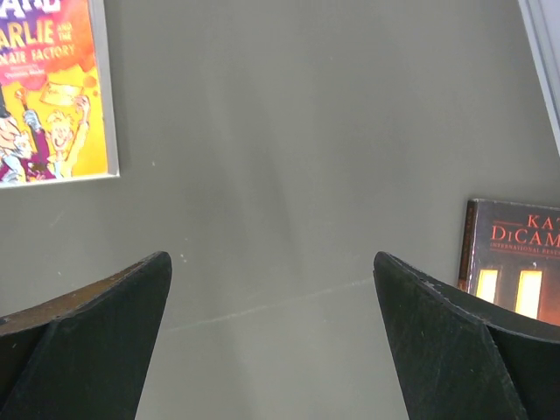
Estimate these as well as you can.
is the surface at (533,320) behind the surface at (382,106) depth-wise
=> No
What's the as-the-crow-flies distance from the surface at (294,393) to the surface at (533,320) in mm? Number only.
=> 258
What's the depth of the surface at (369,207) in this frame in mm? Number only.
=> 297
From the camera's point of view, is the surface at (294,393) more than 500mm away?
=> No
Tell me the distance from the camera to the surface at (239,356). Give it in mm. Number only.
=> 296
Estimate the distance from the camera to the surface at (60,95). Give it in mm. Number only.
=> 281
